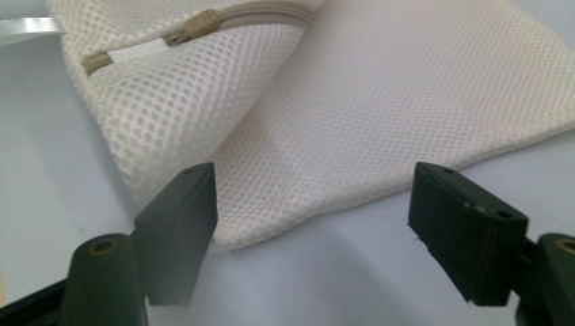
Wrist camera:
- Under 50 centimeters from the camera, the spot at [551, 25]?
- Yes.
- What's the range from the camera to the spot at [45, 61]?
- The range from the camera to the spot at [45, 61] is 24.0 centimeters.
- Compare the depth of the spot at [128, 242] and the spot at [349, 48]. Which is farther?
- Of the spot at [128, 242] and the spot at [349, 48], the one sitting further away is the spot at [349, 48].
- What's the depth of the spot at [559, 30] in this frame?
- The camera is separated from the spot at [559, 30] by 23.7 centimeters.
- How far does the camera sit from the spot at [309, 296]?
- The image puts the spot at [309, 296] at a depth of 13.2 centimeters.
